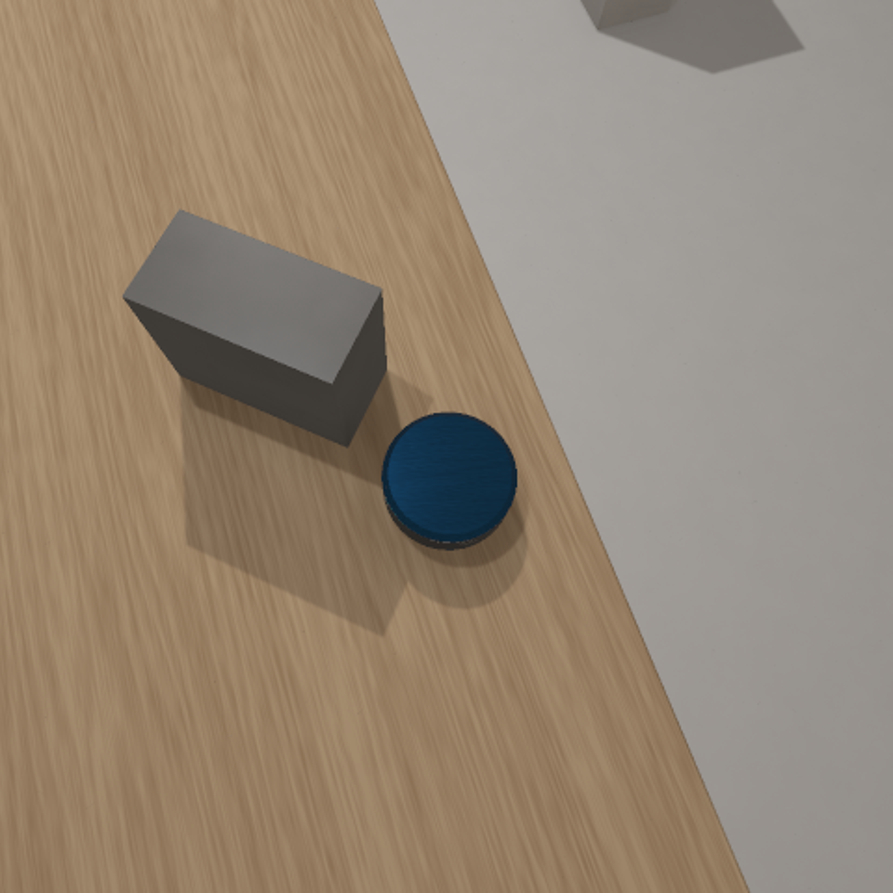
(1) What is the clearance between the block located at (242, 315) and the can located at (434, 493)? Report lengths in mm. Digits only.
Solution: 30
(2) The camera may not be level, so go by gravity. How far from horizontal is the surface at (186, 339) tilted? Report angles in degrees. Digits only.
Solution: 90
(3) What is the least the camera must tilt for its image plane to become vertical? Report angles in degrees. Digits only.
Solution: 71
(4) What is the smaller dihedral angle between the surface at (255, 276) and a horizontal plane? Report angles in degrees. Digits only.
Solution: 0
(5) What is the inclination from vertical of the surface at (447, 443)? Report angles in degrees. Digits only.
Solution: 90
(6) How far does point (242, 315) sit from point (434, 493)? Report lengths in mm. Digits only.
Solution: 155
